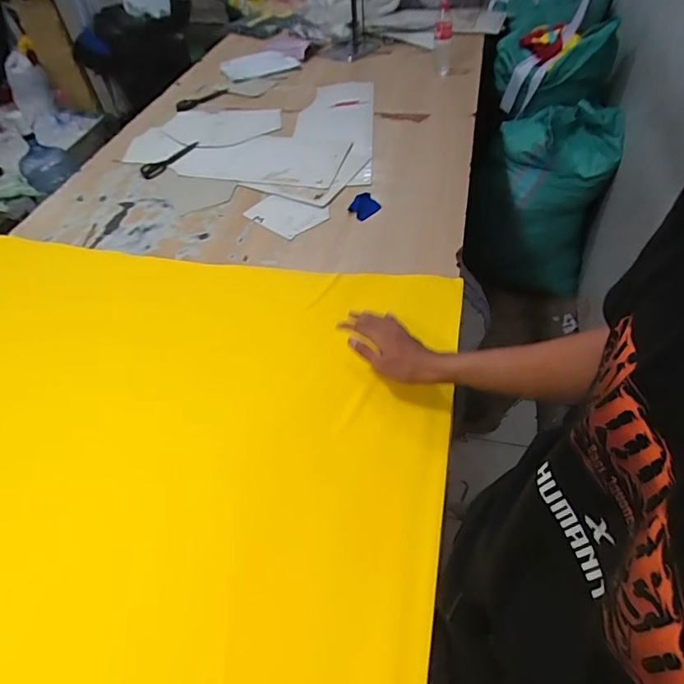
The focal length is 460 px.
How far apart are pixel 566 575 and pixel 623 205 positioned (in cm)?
155.7

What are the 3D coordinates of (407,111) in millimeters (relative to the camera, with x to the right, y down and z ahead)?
(211, -745, 1491)

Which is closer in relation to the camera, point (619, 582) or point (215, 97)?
point (619, 582)

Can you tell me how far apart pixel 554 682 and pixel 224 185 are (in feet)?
4.52

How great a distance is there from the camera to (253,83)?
1785 mm

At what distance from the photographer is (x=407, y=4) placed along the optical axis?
6.390ft

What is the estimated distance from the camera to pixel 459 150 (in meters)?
1.34

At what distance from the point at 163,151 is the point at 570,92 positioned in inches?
57.07

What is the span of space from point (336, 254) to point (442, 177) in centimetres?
39.5

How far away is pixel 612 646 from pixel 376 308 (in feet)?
2.17

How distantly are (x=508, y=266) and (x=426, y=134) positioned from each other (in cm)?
59.5

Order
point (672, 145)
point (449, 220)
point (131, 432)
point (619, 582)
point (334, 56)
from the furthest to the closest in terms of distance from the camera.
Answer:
point (334, 56)
point (672, 145)
point (449, 220)
point (131, 432)
point (619, 582)

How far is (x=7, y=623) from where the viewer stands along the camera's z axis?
56.0cm

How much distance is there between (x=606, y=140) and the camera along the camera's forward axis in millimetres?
1682

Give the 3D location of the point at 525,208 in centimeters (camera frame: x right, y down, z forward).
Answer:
(66.5, -48.3, 166.9)

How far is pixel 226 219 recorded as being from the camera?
1.22 m

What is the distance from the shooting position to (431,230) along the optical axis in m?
1.21

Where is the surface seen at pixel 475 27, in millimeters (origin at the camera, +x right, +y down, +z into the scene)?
(549, -1292, 1895)

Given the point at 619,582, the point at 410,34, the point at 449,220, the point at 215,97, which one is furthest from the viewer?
the point at 410,34

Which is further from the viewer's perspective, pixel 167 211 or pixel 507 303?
pixel 507 303

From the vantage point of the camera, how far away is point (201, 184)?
137.2cm

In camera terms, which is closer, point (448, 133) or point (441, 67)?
point (448, 133)

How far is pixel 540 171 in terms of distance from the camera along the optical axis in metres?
1.69
